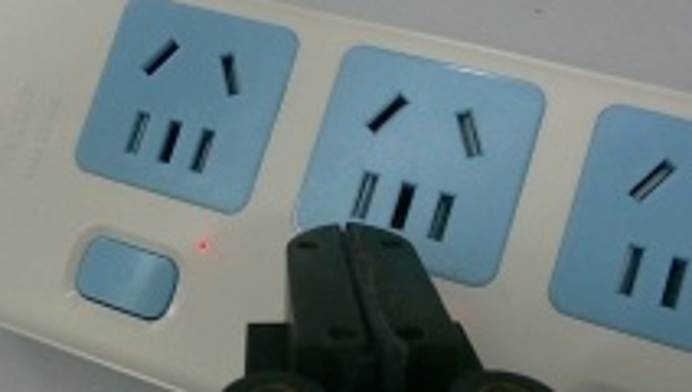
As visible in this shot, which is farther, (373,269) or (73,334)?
(73,334)

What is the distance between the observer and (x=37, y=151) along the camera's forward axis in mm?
126

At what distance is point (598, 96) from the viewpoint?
116 mm

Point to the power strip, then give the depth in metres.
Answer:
(4, 122), 0.129 metres

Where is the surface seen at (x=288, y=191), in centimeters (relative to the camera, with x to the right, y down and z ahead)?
(-1.0, -0.1, 11.9)

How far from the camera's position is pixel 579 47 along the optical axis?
15.1cm

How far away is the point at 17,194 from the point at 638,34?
4.94 inches

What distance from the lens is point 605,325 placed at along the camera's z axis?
10.9 centimetres

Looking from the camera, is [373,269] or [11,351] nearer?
[373,269]

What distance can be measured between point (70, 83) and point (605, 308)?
9.9cm

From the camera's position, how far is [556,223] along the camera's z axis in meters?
0.113

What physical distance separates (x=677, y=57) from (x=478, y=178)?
0.061m

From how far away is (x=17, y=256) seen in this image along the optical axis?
123mm

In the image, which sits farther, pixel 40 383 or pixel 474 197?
pixel 40 383

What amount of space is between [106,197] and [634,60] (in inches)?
4.22

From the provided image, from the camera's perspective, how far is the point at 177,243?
0.393ft

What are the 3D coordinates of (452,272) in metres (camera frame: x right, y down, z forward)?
(0.017, 0.012, 0.113)

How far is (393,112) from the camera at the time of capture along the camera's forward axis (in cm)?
12.0
